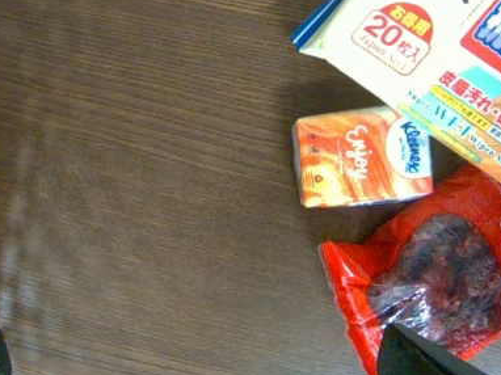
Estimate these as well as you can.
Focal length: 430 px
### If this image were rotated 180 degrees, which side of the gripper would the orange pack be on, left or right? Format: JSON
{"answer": "left"}

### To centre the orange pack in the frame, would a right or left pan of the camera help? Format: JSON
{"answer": "right"}

